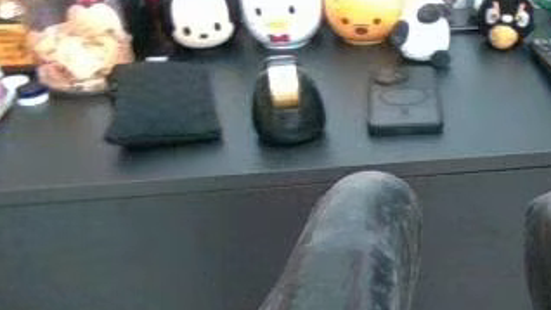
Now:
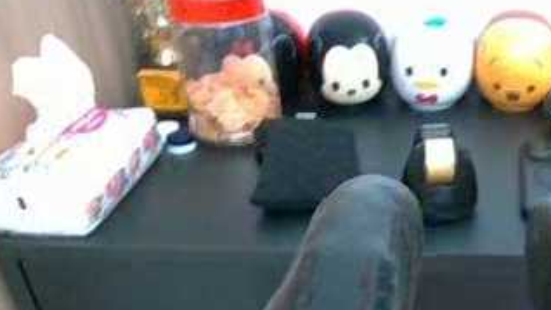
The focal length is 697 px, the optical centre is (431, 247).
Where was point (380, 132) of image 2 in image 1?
[233, 70]
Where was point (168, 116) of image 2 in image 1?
[17, 71]
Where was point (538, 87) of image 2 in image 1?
[383, 19]
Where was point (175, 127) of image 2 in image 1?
[25, 80]
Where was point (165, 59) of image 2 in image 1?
[6, 13]
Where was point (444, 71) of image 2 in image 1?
[292, 9]
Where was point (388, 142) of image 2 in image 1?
[242, 78]
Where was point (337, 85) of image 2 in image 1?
[188, 30]
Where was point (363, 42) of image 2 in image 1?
out of view
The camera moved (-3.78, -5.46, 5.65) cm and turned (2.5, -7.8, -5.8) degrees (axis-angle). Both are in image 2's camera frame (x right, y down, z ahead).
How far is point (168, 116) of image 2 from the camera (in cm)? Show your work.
Same point in image 1: (17, 71)
Lens distortion: small
Corrected for the turn = (17, 71) rotated by (-2.5, 7.8, 5.8) degrees = (156, 80)
Parallax in y = 80 - 116 = -36 px
Pixels from centre = 80 - 247 = -167 px
Depth = (focal length × move down - pixels from centre × move ahead) / parallax = (697 × (-5.46) - (-167) × 5.65) / (-36) = (-3805.62 - (-943.55)) / (-36) = -2862.07 / (-36) = 79.5 cm
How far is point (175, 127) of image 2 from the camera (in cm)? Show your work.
Same point in image 1: (25, 80)
Lens distortion: small
Corrected for the turn = (25, 80) rotated by (-2.5, 7.8, 5.8) degrees = (162, 89)
Parallax in y = 89 - 127 = -38 px
Pixels from centre = 89 - 247 = -158 px
Depth = (focal length × move down - pixels from centre × move ahead) / parallax = (697 × (-5.46) - (-158) × 5.65) / (-38) = (-3805.62 - (-892.7)) / (-38) = -2912.92 / (-38) = 76.7 cm
